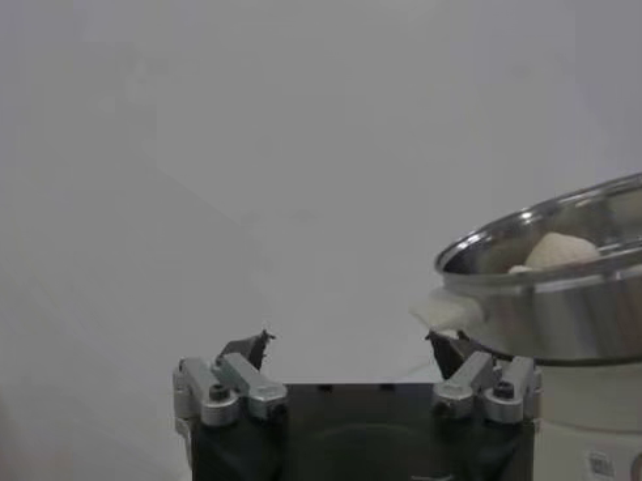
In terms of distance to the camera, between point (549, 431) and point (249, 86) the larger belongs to point (249, 86).
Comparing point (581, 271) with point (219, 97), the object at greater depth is point (219, 97).
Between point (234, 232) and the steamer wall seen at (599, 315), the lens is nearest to the steamer wall seen at (599, 315).
